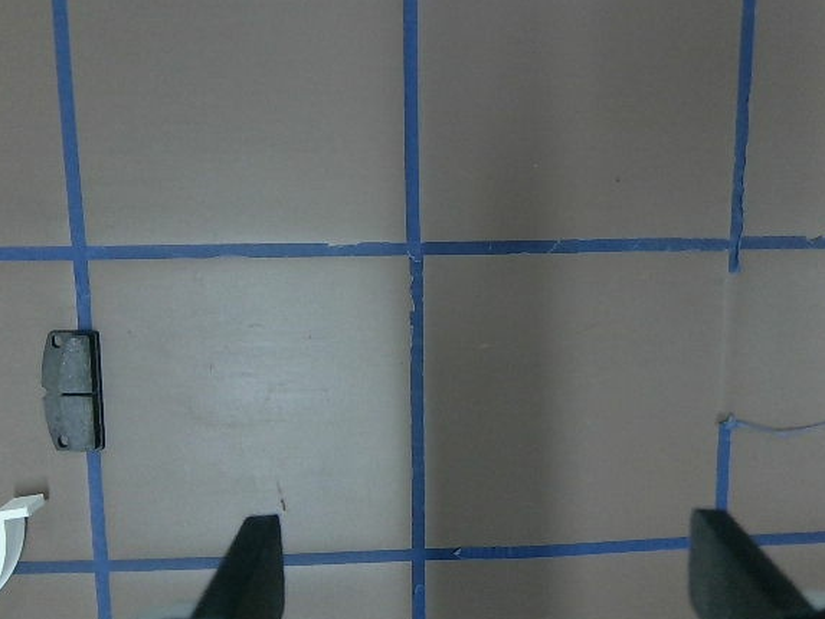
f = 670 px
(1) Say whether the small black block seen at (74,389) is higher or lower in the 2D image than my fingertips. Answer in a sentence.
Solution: The small black block seen at (74,389) is higher in the 2D image.
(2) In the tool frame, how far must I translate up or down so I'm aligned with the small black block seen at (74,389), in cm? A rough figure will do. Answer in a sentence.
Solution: The gripper's vertical error to the small black block seen at (74,389), expressed in its own frame, is 5 cm down.
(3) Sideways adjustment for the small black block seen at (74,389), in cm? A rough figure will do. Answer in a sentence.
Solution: The left/right displacement of the small black block seen at (74,389) relative to the tool tip is 27 cm to the left.
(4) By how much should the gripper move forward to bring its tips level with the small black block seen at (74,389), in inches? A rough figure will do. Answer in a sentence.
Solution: Measured along the approach axis, the fingertips are short of the small black block seen at (74,389) by 12 in.
